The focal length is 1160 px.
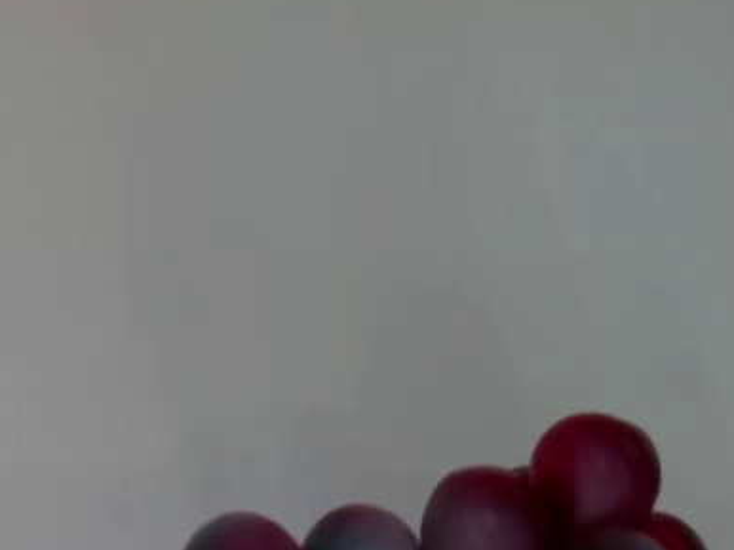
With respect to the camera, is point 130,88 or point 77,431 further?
point 130,88

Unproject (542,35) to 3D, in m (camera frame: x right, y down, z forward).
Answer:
(0.043, -0.059, 0.294)

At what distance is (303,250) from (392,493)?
62mm

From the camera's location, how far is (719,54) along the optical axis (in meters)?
0.29

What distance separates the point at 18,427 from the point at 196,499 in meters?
0.04

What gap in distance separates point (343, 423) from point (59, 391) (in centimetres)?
6.1

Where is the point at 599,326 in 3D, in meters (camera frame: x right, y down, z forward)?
(0.050, 0.011, 0.250)

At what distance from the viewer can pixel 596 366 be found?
0.24 m

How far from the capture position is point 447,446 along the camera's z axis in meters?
0.24

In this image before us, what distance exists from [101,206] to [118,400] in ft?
0.17

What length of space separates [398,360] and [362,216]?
0.04 m

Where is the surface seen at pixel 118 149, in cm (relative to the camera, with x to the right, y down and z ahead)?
(-6.0, -3.0, 27.9)

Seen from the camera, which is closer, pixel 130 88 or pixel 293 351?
pixel 293 351

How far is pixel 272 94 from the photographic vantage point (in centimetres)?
28.6

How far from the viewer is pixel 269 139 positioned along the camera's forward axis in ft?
0.92

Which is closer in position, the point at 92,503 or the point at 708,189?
the point at 92,503

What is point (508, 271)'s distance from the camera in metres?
0.26

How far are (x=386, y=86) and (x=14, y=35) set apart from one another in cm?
9.7

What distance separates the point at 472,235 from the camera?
263 millimetres

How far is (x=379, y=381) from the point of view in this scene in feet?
0.80

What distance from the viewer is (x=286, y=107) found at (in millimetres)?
284
